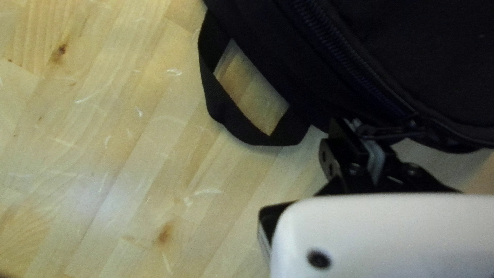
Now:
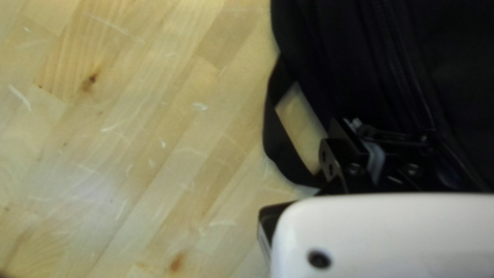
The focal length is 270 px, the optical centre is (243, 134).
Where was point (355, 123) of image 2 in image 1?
on the gripper
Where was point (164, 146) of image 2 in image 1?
[140, 115]
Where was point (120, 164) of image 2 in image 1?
[98, 136]
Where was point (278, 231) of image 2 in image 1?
on the gripper
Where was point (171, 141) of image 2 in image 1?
[148, 110]
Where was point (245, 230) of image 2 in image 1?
[230, 198]
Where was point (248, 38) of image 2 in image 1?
out of view
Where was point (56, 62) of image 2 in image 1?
[24, 33]
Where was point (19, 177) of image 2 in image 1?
out of view
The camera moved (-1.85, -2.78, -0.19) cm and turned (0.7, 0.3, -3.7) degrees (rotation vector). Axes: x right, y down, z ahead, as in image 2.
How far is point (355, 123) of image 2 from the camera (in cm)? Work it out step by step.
Same point in image 1: it moves with the camera, so can't triangulate
Depth by eye ≈ 14.5 cm
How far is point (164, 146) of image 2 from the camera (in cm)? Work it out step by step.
Same point in image 1: (140, 115)
Lens distortion: small
Corrected for the turn = (140, 115) rotated by (-0.7, -0.3, 3.7) degrees = (140, 112)
Disparity in y = 112 - 146 = -34 px
Pixels from centre = 112 - 134 = -22 px
Depth = (focal length * move down - pixels from centre * move ahead) / disparity = (270 * (-2.78) - (-22) * (-0.19)) / (-34) = (-750.6 - 4.18) / (-34) = -754.78 / (-34) = 22.2 cm
